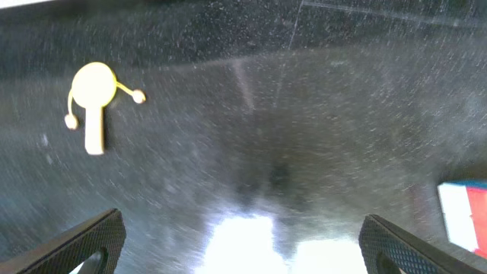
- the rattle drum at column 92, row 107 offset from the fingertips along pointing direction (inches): 7
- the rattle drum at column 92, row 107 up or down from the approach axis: down
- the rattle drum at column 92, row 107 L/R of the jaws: left
